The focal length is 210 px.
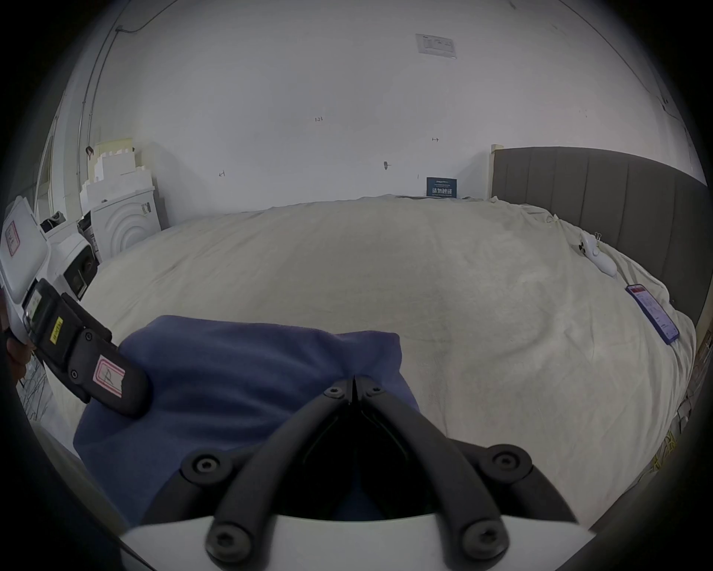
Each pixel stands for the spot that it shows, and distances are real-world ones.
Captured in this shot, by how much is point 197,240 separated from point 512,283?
74.0 cm

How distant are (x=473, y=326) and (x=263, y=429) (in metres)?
0.192

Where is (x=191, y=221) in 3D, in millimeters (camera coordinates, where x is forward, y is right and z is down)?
(1035, -1059, -413)

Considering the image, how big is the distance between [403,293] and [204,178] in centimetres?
148.7

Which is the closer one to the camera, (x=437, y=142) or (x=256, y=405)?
(x=256, y=405)

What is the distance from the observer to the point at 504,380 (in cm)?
12.5

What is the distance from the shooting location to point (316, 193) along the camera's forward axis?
3.542ft

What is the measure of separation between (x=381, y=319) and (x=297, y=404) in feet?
0.356

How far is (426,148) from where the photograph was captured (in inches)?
36.64

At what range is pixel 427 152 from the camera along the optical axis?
0.941 m

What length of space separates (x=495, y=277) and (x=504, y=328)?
0.349 feet

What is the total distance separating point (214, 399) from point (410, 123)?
1.258 meters

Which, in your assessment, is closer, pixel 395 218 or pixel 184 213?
pixel 395 218

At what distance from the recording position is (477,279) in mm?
245

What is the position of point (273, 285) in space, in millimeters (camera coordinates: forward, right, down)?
(259, -108, -1)

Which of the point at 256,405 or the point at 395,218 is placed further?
the point at 395,218

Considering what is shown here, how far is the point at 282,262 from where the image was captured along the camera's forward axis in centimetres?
31.7

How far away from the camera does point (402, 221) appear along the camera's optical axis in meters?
0.474

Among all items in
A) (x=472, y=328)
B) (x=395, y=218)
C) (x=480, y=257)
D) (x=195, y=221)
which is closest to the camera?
(x=472, y=328)

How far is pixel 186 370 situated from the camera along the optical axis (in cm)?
12.5

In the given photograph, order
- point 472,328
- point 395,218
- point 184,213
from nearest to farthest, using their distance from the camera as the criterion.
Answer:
point 472,328 → point 395,218 → point 184,213

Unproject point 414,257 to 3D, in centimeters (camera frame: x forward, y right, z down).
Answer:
(30.6, 8.6, -4.3)

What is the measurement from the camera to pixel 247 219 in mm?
710
